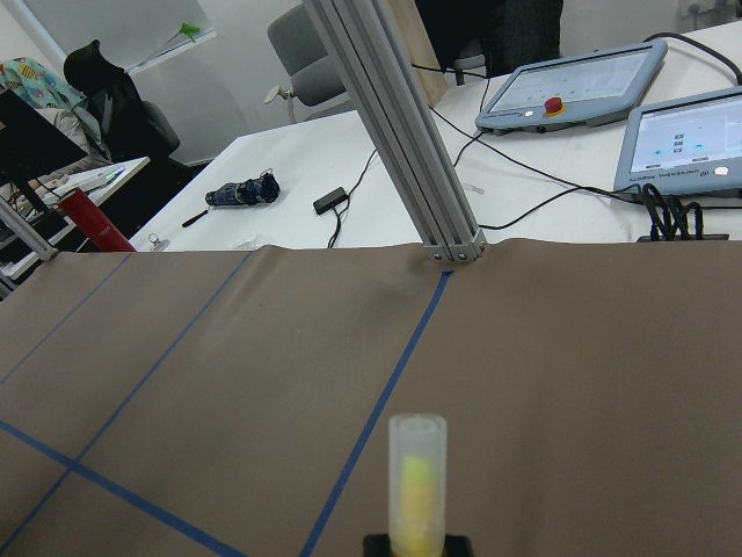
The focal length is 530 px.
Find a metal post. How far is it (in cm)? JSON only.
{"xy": [356, 29], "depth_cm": 47.0}
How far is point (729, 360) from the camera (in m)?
0.401
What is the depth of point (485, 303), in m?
0.560
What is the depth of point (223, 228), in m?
1.298
